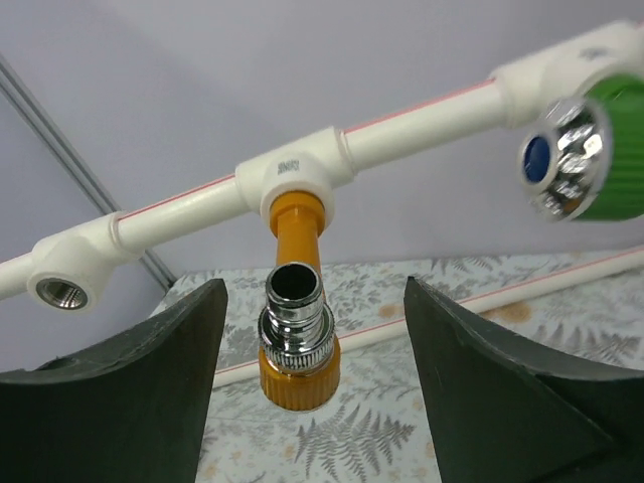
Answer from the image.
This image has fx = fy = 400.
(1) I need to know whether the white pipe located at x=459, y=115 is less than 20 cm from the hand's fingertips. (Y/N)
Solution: Y
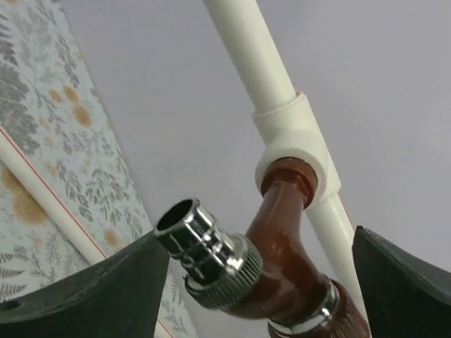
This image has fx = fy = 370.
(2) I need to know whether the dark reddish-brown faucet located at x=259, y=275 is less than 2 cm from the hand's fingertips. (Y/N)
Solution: N
